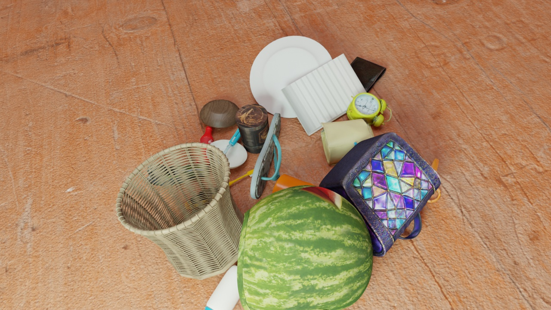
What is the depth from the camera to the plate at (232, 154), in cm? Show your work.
Edge pixels: (217, 140), (239, 166)
Real size across the view ≈ 8.7 cm
Apparent size = √((239 − 217)² + (166 − 140)²) = 34 px
Focal length ≈ 390 px
Depth = focal length × real size / apparent size = 390 × 8.7 / 34 = 99.8 cm
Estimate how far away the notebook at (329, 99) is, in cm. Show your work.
Edge pixels: (295, 112), (357, 75)
Real size across the view ≈ 19.5 cm
Apparent size = √((357 − 295)² + (112 − 75)²) = 72 px
Depth = focal length × real size / apparent size = 390 × 19.5 / 72 = 105.6 cm
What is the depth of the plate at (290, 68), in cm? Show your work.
Edge pixels: (314, 39), (268, 112)
Real size across the view ≈ 24.0 cm
Apparent size = √((314 − 268)² + (112 − 39)²) = 86 px
Depth = focal length × real size / apparent size = 390 × 24.0 / 86 = 108.8 cm
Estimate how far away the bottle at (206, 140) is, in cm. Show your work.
Edge pixels: (209, 126), (203, 162)
Real size across the view ≈ 9.6 cm
Apparent size = √((209 − 203)² + (162 − 126)²) = 36 px
Depth = focal length × real size / apparent size = 390 × 9.6 / 36 = 104.0 cm
